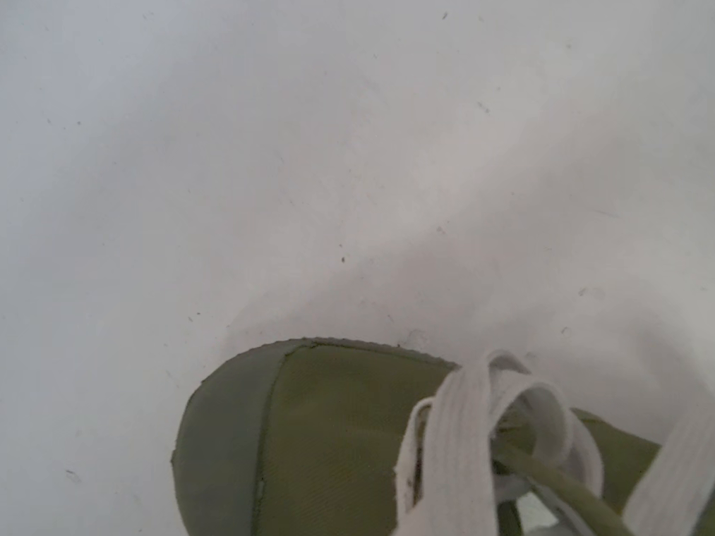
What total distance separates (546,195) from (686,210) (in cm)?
4.4

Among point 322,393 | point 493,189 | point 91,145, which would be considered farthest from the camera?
point 91,145

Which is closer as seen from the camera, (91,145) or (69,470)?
(69,470)

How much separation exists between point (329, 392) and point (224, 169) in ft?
0.360

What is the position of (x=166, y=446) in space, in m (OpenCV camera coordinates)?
(-0.079, 0.071, 0.201)

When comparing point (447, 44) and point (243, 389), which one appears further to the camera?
point (447, 44)

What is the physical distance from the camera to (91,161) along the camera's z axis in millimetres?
244

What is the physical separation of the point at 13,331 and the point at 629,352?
0.883 ft

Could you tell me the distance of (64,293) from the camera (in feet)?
0.774

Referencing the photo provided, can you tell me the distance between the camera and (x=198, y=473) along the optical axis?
157mm

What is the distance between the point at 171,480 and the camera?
198mm

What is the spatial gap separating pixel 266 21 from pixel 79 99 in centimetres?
10.2

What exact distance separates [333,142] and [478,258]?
73mm

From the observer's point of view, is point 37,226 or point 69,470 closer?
point 69,470

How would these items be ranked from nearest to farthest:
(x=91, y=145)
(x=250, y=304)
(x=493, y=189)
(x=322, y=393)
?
(x=322, y=393) → (x=493, y=189) → (x=250, y=304) → (x=91, y=145)

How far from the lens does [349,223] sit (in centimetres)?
18.9

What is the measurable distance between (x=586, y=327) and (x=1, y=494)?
0.267 m

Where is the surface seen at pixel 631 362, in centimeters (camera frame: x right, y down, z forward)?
(9.0, 2.9, 14.3)

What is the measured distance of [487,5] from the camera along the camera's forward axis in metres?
0.183

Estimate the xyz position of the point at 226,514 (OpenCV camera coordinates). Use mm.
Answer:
(-40, 73, 146)

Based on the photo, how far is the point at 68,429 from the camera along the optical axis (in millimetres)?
222

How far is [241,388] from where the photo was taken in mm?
162

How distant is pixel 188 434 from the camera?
166 millimetres
